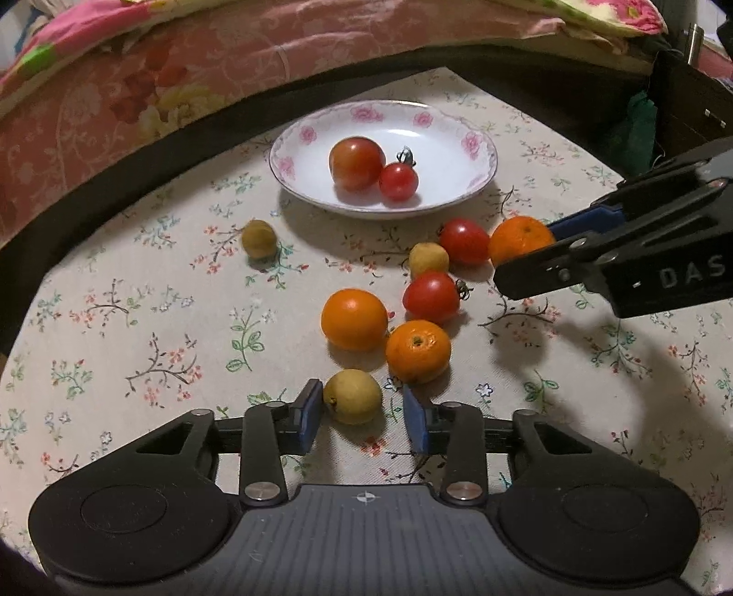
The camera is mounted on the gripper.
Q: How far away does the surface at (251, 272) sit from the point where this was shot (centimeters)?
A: 21.9
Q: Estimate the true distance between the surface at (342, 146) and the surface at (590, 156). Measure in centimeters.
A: 28.9
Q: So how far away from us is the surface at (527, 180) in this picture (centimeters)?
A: 27.0
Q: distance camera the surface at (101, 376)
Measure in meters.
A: 0.171
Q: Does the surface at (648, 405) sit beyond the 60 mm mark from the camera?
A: Yes.
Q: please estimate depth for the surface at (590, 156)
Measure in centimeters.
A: 29.9
